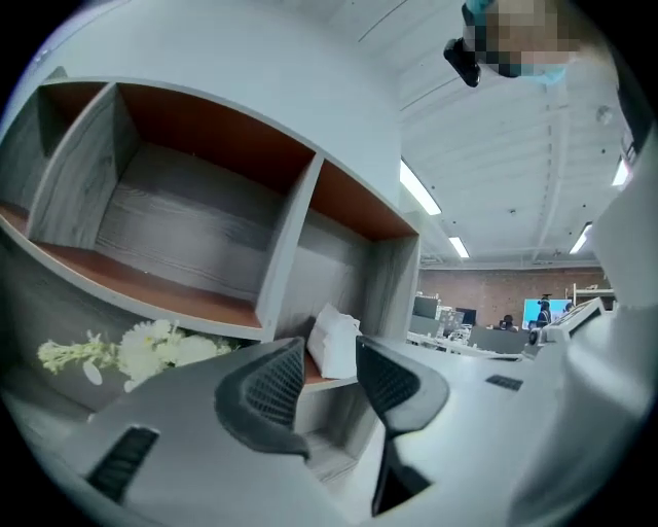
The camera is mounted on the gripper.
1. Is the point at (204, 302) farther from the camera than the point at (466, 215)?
no
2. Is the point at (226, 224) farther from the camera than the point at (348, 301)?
no
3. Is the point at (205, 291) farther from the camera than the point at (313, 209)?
no
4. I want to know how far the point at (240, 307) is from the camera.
17.7 centimetres.
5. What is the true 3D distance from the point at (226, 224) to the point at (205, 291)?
About 10.7 centimetres, straight-line.
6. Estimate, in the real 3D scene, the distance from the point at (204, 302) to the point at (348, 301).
Just about 28.1 centimetres.
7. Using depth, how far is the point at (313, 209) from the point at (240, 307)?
Close to 22.2 centimetres.
